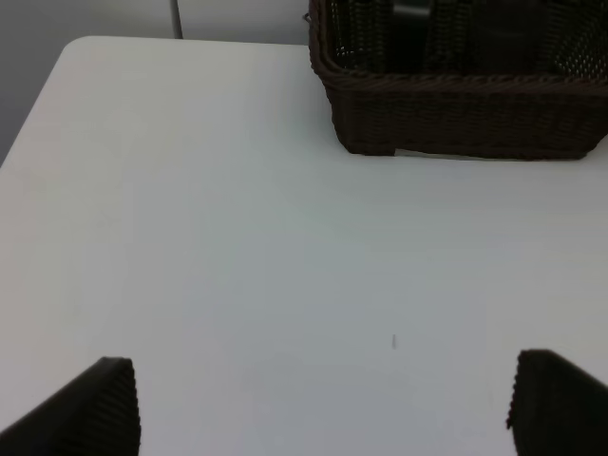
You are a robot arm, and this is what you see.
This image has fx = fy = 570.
Q1. Which way, and how far, should the hand shift sideways to be centered on the dark basket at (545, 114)?
A) left: 19 cm
B) right: 19 cm
A1. B

Q2. Would the hand remain short of the dark basket following a 78 cm forward move along its axis?
A) Yes
B) No
A2. B

